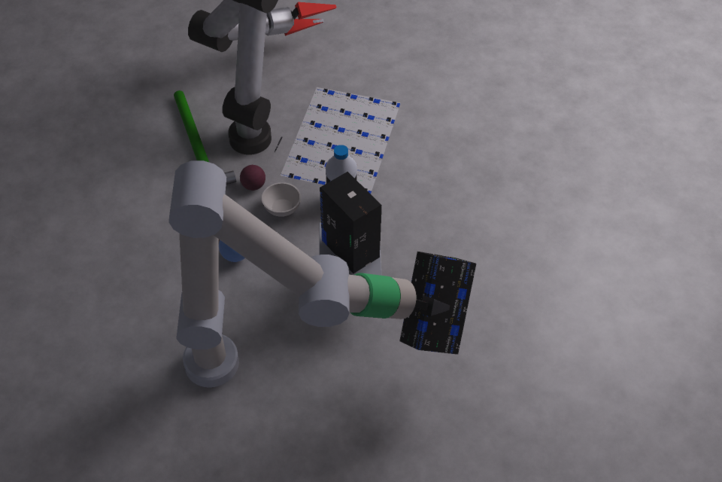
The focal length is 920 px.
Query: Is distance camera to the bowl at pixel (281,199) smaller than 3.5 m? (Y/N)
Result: Y
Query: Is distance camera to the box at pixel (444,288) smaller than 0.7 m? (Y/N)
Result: N
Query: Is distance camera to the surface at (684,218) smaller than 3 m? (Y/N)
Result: Y
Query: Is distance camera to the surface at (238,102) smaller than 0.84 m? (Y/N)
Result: N
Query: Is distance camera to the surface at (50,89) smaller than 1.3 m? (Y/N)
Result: N
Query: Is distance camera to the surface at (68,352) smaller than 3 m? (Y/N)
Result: Y
